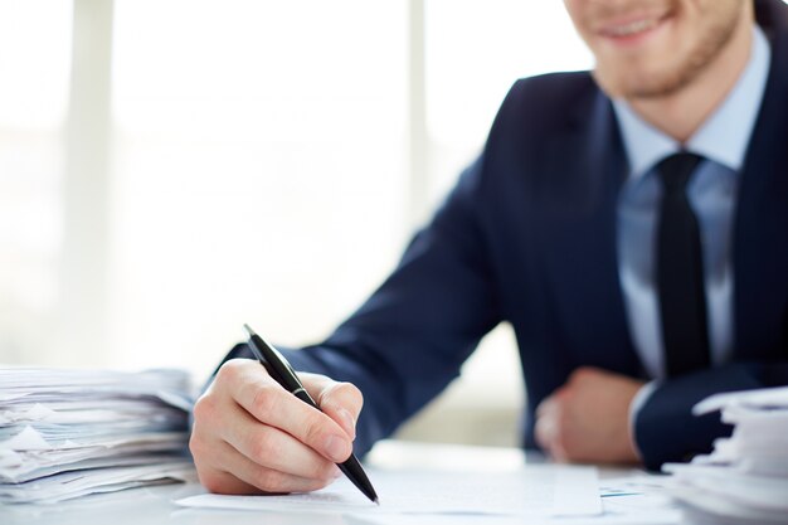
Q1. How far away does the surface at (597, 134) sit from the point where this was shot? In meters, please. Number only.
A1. 1.36

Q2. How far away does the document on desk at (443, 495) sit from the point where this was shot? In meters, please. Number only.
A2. 0.90

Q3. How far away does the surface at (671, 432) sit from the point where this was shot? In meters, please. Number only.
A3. 1.10

